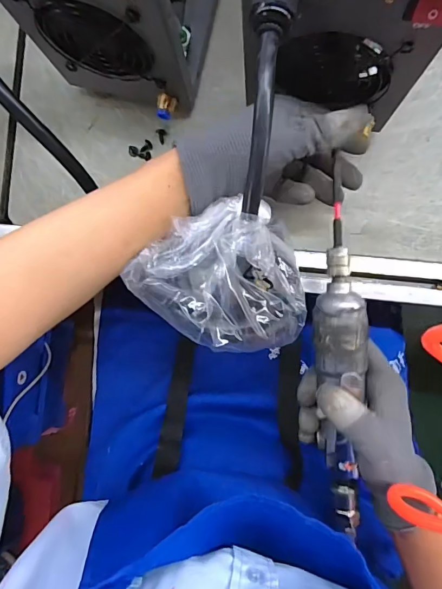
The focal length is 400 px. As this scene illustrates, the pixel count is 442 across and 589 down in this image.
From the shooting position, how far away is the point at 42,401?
63.6 cm

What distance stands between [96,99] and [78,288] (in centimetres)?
24.1

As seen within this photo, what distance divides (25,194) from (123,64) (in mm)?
173

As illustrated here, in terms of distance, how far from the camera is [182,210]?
0.915 ft

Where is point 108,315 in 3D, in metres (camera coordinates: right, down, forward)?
(-0.157, 0.029, 0.551)

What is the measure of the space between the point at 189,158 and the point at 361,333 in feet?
0.585

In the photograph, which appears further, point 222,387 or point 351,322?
point 222,387

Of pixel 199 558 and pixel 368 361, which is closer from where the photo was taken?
pixel 199 558

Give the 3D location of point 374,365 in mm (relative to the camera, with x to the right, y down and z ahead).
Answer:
(121, 56, 312)

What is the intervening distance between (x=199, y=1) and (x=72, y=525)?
45.4cm

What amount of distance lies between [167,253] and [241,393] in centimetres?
31.9

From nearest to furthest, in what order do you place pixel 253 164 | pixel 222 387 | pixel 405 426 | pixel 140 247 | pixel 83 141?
pixel 253 164
pixel 140 247
pixel 405 426
pixel 83 141
pixel 222 387

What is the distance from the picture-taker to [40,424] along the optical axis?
63.7 cm

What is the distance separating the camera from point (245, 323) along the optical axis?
26.3 centimetres

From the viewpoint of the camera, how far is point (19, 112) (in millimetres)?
253

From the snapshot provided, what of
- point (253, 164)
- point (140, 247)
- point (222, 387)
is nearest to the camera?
point (253, 164)

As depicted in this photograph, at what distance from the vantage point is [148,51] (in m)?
0.298

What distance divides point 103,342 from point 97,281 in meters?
0.297

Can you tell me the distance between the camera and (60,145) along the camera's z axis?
277 mm

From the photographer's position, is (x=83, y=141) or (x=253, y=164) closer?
(x=253, y=164)

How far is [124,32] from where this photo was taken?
0.911ft

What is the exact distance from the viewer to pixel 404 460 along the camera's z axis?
0.983ft

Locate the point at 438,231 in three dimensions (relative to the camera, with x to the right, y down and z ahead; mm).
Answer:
(204, -59, 370)
